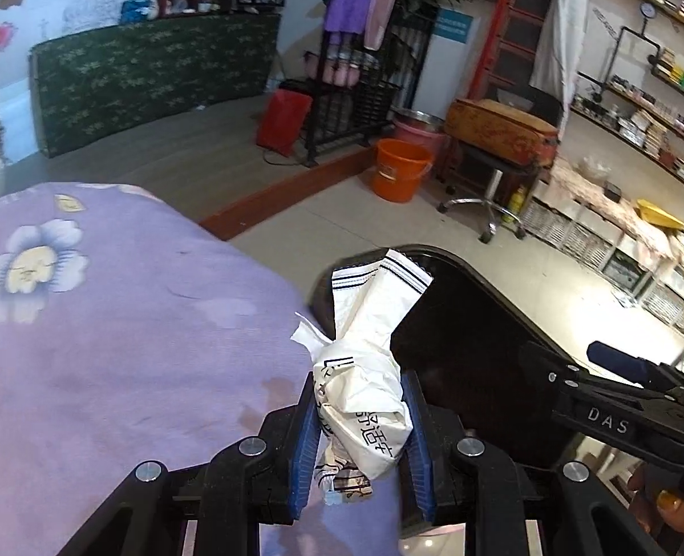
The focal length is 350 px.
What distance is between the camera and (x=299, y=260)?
4.257ft

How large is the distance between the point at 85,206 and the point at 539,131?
60.59 inches

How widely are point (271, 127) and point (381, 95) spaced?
2.315 feet

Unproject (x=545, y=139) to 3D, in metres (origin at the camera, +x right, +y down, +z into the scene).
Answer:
(0.865, -0.612, 1.242)

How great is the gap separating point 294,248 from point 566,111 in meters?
1.530

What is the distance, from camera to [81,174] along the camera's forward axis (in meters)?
1.363

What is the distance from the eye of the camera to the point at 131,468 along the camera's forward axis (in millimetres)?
144

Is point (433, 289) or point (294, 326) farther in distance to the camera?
point (433, 289)

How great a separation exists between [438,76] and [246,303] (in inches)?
89.67

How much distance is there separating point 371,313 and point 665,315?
224.1 centimetres

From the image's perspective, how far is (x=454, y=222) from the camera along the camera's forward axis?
1.704 m

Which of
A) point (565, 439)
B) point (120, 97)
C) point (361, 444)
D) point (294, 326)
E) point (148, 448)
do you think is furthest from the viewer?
point (120, 97)

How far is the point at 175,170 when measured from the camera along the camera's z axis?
1.427 metres

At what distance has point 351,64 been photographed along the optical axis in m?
1.434

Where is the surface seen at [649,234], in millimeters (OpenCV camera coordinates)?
(1587, -256, 1289)

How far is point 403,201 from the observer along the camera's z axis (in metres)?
1.761

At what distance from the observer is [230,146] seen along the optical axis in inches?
66.46

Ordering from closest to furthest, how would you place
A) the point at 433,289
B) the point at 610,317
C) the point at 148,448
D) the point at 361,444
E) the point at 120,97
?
the point at 361,444, the point at 148,448, the point at 433,289, the point at 610,317, the point at 120,97

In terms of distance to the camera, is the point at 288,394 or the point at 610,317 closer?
the point at 288,394

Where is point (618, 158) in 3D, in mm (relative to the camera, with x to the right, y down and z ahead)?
(1570, -721, 1462)

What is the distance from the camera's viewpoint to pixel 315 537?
0.445ft

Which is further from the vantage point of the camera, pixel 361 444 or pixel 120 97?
pixel 120 97
